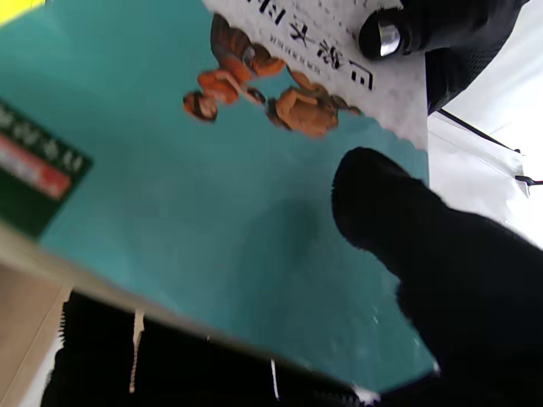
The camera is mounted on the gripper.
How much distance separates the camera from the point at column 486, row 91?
956 millimeters.
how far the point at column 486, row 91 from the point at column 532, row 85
108 millimeters.
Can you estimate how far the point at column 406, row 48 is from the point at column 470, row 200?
830 millimeters.
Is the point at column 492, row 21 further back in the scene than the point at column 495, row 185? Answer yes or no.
No.
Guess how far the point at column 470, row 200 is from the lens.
845 millimeters.
